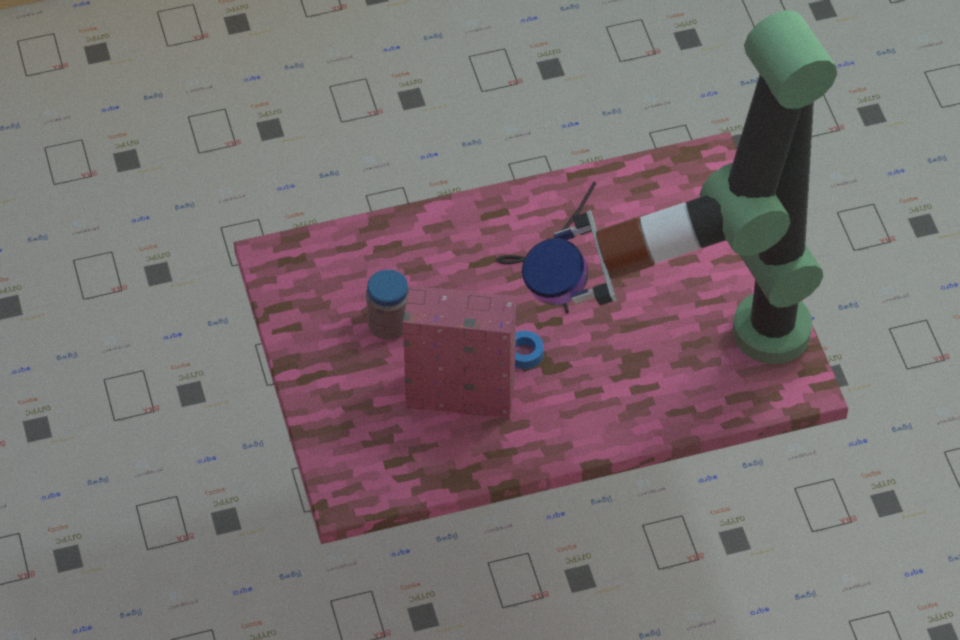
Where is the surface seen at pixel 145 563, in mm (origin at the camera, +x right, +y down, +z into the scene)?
(-558, 406, 5070)

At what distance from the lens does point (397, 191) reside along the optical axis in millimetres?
5535

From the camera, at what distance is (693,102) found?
5.659 m

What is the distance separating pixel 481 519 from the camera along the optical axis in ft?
16.798

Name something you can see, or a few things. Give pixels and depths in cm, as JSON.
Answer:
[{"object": "can", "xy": [554, 271], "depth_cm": 400.7}]

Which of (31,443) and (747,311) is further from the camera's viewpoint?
(31,443)

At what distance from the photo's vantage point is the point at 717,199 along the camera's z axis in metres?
3.966

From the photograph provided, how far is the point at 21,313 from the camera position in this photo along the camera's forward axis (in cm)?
537.4

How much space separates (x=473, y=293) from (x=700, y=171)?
55.1cm

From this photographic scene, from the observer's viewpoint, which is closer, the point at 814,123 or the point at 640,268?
the point at 640,268

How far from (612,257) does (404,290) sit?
0.438 metres

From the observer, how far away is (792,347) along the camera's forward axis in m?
4.332

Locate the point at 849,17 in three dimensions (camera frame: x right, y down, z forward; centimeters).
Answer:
(70.3, -57.6, 578.2)

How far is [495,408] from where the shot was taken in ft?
14.057

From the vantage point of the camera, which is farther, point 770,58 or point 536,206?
point 536,206

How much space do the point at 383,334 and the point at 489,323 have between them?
0.270 m

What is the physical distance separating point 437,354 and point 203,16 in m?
1.772

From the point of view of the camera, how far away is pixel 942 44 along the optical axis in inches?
226.05
